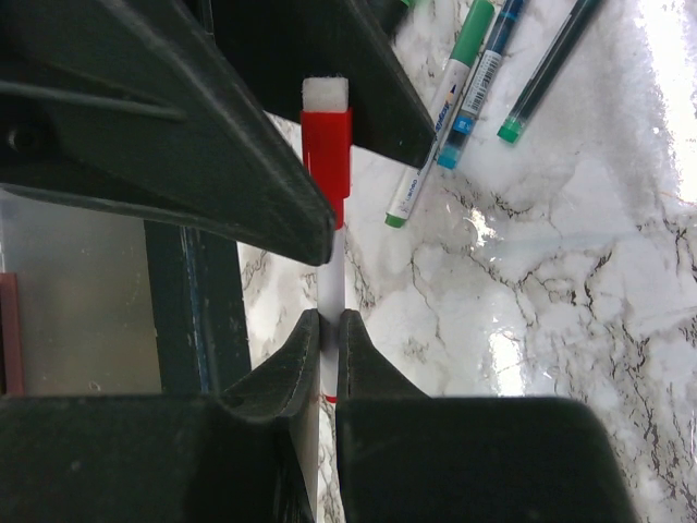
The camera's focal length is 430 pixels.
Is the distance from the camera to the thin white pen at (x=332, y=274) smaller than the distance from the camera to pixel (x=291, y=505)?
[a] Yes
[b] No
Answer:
[b]
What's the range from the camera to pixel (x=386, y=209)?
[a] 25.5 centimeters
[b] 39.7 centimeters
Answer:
[a]
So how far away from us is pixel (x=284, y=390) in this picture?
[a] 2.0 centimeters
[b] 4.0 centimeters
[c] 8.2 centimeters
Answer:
[c]
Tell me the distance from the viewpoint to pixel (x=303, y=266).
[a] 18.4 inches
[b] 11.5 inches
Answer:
[b]
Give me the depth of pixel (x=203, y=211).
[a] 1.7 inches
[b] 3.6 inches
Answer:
[b]
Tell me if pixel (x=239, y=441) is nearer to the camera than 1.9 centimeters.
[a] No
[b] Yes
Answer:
[a]
